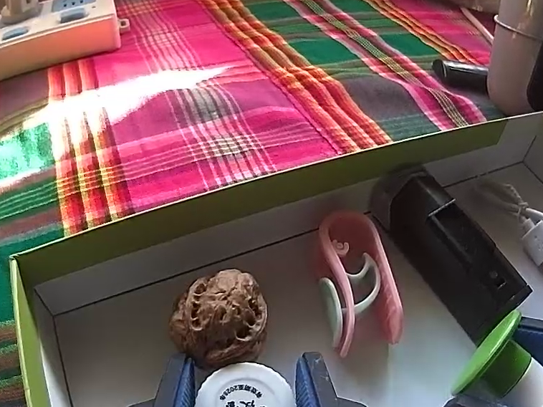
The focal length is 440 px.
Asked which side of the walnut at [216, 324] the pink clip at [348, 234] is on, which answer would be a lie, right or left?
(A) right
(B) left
B
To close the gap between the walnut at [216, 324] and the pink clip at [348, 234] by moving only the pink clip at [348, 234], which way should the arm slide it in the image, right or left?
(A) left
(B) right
A
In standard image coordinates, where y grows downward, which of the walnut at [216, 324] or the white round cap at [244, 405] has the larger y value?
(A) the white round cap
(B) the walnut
A
